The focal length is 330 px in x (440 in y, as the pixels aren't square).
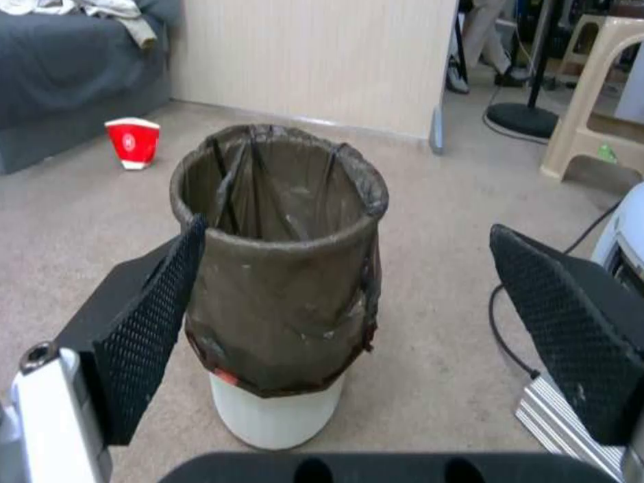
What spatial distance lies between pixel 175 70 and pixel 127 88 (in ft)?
1.080

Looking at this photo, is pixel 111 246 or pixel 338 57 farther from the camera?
pixel 338 57

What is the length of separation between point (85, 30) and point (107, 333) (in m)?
1.298

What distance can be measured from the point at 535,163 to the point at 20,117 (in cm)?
172.3

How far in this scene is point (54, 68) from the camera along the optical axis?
0.960 meters

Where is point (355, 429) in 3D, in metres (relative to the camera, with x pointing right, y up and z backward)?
(0.045, -0.189, -0.447)

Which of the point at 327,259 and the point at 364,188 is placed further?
the point at 364,188

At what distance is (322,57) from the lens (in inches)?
53.62

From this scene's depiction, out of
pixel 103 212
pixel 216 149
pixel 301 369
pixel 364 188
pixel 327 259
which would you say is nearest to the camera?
pixel 327 259

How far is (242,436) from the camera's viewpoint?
415 mm

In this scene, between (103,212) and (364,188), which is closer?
(364,188)

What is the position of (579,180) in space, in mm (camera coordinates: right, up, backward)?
(971, 173, -1241)

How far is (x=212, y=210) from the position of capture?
46.8cm

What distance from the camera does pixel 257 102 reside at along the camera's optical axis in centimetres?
147.6

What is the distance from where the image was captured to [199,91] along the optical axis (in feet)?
4.935

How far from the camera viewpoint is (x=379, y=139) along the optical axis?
1.359 metres

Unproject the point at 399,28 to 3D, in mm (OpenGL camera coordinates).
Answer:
(299, 614, -1275)

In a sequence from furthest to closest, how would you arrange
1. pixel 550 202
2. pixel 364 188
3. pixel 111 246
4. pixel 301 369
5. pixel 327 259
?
pixel 550 202 > pixel 111 246 > pixel 364 188 > pixel 301 369 > pixel 327 259

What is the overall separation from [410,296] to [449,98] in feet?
5.261

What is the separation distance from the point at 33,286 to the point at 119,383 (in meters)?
0.707

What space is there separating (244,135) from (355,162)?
0.165m

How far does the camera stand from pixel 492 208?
1.005 metres

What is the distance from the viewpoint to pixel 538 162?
133.3 centimetres
